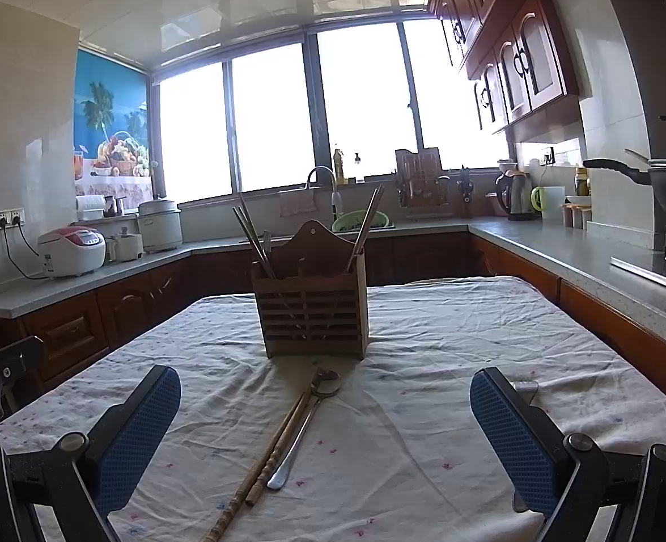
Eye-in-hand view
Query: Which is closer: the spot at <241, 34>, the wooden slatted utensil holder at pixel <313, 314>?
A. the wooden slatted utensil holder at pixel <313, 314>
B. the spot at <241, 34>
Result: A
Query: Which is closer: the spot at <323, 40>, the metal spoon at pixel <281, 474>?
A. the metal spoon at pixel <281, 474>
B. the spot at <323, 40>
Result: A
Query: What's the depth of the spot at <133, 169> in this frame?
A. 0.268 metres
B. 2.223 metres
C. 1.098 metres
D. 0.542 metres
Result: B
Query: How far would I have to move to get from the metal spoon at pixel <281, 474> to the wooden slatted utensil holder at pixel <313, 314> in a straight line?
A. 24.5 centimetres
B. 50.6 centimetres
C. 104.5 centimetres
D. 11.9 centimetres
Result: A
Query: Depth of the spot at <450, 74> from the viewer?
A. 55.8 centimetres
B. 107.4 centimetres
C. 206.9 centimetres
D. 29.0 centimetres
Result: C
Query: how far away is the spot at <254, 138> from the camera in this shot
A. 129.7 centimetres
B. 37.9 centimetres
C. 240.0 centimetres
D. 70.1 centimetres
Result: C
